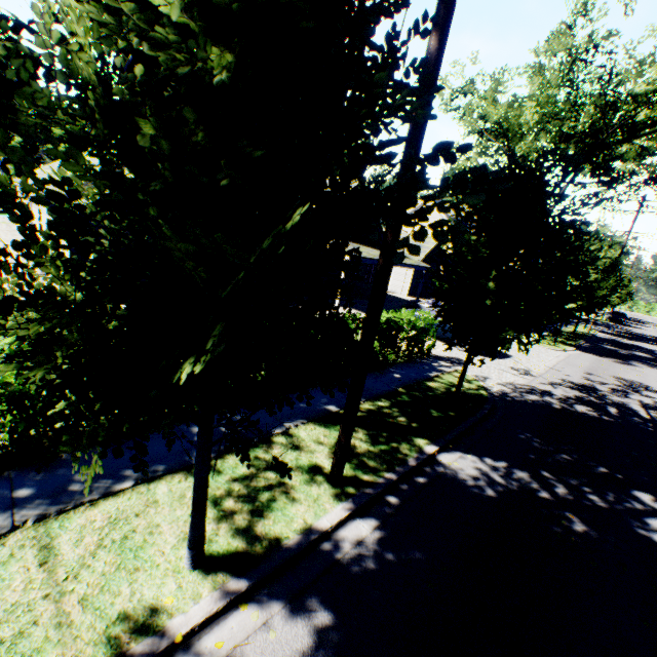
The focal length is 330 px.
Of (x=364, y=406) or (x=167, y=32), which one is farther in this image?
(x=364, y=406)

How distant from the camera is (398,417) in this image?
7.95m

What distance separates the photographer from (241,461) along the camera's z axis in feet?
9.47

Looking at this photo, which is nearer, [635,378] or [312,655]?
[312,655]

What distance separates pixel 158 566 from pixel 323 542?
6.59ft

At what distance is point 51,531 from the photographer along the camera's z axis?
3.79 metres

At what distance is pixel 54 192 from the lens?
1199 millimetres

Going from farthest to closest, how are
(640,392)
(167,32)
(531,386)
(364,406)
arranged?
(640,392)
(531,386)
(364,406)
(167,32)

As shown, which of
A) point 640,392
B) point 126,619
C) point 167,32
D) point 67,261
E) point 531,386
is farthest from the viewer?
point 640,392

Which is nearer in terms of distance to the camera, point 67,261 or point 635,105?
point 67,261

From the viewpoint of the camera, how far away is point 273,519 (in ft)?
14.8

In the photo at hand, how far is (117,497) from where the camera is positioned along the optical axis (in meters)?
4.37

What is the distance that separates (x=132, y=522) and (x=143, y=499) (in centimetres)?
36

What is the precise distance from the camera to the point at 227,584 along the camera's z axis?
3596 millimetres

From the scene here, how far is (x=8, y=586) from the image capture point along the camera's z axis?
10.5 feet

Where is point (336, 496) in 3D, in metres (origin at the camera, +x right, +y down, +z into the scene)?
(0.12, 2.62, 5.13)

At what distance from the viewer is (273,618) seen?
137 inches

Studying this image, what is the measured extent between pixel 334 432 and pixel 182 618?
3955 millimetres

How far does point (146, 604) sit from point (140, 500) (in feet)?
4.57

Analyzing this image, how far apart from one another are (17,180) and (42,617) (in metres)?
30.2

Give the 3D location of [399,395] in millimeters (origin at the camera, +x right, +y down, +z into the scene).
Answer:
(1985, 1871, 9141)

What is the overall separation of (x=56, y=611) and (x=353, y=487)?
3757 mm

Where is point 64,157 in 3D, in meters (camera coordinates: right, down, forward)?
(-0.86, -0.56, 1.07)
